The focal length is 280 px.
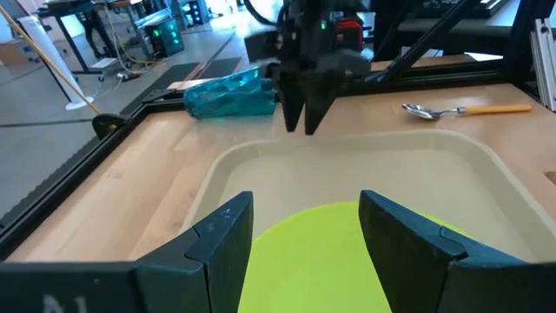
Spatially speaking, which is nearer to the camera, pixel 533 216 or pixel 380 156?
pixel 533 216

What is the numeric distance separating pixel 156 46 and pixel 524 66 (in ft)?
15.423

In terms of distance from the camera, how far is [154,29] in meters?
4.142

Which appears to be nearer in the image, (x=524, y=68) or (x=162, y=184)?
(x=162, y=184)

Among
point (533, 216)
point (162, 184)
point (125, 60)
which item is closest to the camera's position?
point (533, 216)

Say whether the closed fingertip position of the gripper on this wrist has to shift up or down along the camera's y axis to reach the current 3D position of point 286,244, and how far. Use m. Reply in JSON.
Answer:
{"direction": "down", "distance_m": 0.063}

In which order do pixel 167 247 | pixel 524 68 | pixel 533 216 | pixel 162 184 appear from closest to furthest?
pixel 167 247, pixel 533 216, pixel 162 184, pixel 524 68

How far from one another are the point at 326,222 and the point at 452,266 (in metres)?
0.230

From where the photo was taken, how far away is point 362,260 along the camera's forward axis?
10.03 inches

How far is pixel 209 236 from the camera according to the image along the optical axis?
0.232 feet

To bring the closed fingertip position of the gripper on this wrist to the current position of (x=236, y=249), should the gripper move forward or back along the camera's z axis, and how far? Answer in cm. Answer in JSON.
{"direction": "back", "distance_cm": 2.7}

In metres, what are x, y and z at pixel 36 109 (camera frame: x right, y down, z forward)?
(-2.838, -0.586, 3.244)

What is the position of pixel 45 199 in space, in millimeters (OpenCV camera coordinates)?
(-325, 56, 385)

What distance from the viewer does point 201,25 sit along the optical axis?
538.1cm

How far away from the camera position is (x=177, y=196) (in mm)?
380

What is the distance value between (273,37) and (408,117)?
0.265m

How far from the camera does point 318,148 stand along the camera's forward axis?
409mm

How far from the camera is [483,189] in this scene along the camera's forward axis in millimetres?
309

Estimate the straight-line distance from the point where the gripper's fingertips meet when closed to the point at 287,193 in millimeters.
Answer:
242

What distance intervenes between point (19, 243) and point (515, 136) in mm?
664

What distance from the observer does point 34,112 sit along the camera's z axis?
3.153m

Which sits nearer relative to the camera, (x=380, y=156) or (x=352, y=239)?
(x=352, y=239)

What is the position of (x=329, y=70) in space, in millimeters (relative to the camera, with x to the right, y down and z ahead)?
(53, -95, 303)

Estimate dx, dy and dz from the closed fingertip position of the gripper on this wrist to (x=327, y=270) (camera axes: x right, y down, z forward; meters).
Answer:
(0.033, 0.082, 0.145)

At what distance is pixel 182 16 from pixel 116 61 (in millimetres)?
1676

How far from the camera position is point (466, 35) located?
591mm

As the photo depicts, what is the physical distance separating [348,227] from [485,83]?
442 mm
